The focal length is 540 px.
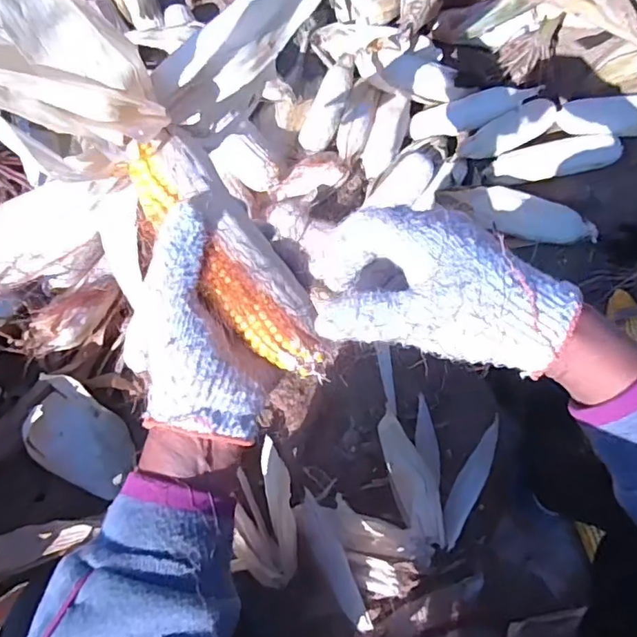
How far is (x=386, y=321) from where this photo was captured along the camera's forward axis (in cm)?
28.1

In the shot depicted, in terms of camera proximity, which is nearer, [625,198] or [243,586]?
[243,586]

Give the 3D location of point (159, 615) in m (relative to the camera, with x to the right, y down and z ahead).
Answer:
(-0.077, 0.142, 0.273)

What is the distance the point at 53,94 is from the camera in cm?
25.9

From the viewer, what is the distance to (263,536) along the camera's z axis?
0.708 m

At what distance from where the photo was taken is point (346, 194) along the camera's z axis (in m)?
0.859

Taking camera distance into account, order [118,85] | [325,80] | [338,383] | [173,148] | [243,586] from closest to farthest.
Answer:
[118,85] < [173,148] < [243,586] < [338,383] < [325,80]

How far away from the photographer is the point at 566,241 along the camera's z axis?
2.569 ft

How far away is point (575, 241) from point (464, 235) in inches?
23.81

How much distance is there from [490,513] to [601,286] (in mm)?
356

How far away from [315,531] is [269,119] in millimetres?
592

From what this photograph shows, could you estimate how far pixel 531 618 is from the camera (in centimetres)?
70.7

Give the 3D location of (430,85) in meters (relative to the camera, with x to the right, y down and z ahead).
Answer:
(0.179, -0.372, 0.832)

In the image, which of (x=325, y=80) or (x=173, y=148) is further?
(x=325, y=80)

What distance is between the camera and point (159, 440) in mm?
302

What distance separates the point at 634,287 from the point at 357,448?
1.480 ft

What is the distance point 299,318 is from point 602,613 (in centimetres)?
33.0

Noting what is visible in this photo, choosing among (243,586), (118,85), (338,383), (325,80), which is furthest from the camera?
(325,80)

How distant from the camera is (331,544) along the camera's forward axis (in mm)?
688

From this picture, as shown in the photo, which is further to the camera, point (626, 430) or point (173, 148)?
point (173, 148)

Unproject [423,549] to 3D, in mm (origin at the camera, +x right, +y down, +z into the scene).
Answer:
(135, 294, 722)

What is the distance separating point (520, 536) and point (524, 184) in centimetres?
50.2

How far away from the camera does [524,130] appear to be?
2.671 feet
